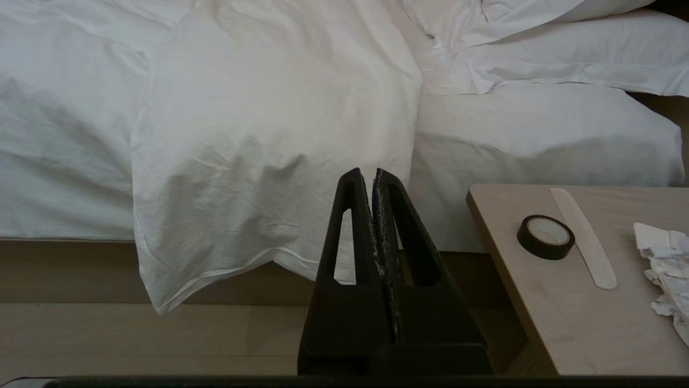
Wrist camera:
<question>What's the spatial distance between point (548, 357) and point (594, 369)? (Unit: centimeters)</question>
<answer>3.8 centimeters</answer>
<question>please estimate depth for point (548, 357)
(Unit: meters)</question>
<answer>0.306 meters</answer>
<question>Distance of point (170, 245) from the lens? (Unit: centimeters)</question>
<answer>41.5 centimeters</answer>
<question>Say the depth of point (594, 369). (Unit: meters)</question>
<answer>0.299 meters</answer>
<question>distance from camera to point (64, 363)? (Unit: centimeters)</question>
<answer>73.3 centimeters</answer>
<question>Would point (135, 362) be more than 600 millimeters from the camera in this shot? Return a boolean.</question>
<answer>true</answer>
